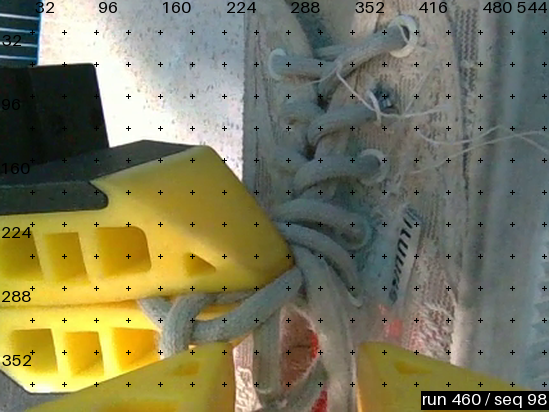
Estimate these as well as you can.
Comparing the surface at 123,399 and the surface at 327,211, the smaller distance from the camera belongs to the surface at 123,399.
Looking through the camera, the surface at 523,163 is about 0.100 meters away.
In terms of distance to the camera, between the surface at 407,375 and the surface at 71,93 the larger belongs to the surface at 71,93.
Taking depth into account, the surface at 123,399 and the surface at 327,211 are 0.059 meters apart.
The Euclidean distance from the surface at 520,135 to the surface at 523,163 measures 0.006 meters.
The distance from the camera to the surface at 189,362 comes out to 0.083 meters.
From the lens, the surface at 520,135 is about 0.098 meters away.
